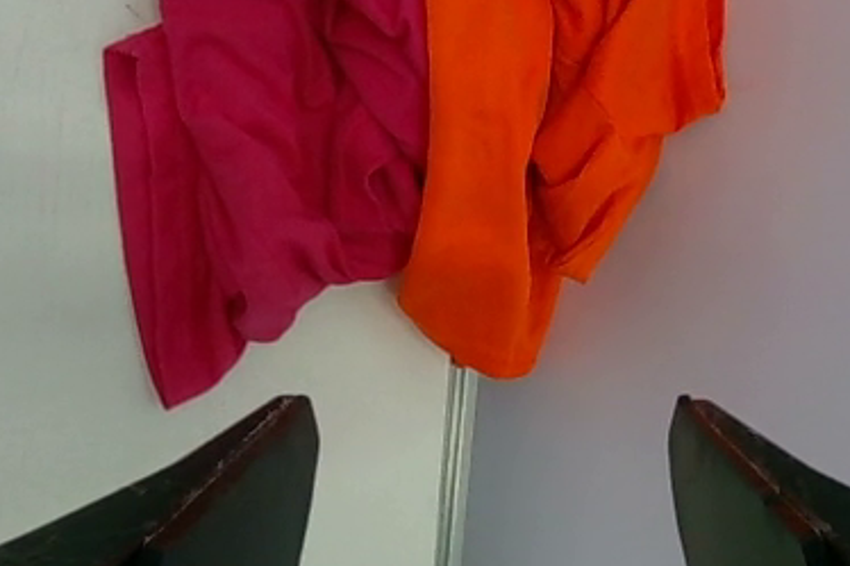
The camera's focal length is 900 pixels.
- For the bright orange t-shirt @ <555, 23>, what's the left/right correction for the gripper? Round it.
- Right 3 centimetres
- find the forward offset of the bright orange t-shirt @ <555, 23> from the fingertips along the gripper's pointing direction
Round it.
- 27 centimetres
